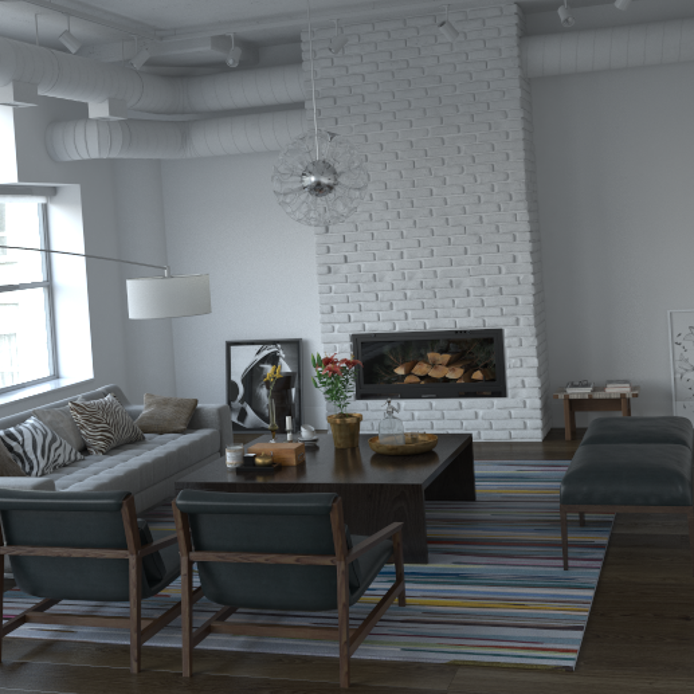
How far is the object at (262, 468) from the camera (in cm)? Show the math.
Edges: (238, 467), (282, 469)
True size ≈ 23.7 cm
Apparent size = √((282 - 238)² + (469 - 467)²) = 44 px
Focal length ≈ 1190 px
Distance = focal length · true size / apparent size = 1190 · 23.7 / 44 = 641.0 cm
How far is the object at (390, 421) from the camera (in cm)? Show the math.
Edges: (388, 398), (393, 445)
True size ≈ 26.0 cm
Apparent size = √((393 - 388)² + (445 - 398)²) = 47 px
Distance = focal length · true size / apparent size = 1190 · 26.0 / 47 = 658.3 cm
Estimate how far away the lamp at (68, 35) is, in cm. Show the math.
Edges: (66, 15), (81, 47)
True size ≈ 22.4 cm
Apparent size = √((81 - 66)² + (47 - 15)²) = 35 px
Distance = focal length · true size / apparent size = 1190 · 22.4 / 35 = 761.6 cm
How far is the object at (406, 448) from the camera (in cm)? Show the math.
Edges: (368, 443), (437, 443)
True size ≈ 37.9 cm
Apparent size = 437 - 368 = 69 px
Distance = focal length · true size / apparent size = 1190 · 37.9 / 69 = 653.6 cm
